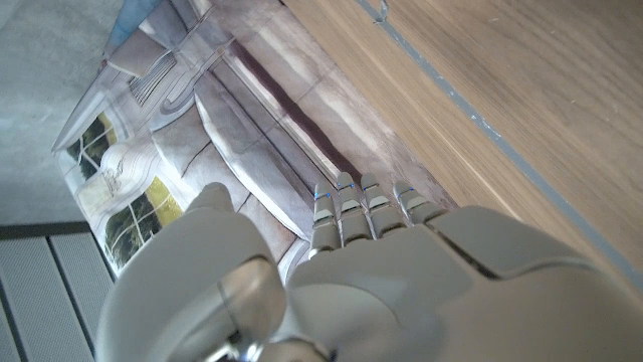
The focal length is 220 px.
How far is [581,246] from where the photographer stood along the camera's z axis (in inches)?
9.72

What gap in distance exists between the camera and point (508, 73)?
0.18 m

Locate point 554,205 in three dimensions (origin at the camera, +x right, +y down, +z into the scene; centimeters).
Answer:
(25.1, 1.8, 23.6)

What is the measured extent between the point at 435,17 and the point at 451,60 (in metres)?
0.04

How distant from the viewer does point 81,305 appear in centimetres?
73.4

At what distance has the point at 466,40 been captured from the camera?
0.612ft

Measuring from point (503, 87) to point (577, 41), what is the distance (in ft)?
0.19

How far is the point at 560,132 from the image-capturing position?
17.6cm

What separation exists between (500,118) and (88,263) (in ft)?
3.76

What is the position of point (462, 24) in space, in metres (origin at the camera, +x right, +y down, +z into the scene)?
(0.117, -0.120, 0.180)

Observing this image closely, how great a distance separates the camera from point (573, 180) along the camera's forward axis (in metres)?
0.20

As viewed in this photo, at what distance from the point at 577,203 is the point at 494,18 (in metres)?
0.18

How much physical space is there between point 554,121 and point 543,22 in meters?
0.07

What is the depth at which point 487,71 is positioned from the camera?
7.49 inches

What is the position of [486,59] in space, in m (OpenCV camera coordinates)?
(0.140, -0.096, 0.184)

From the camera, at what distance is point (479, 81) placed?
0.669 ft

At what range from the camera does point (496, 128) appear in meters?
0.23
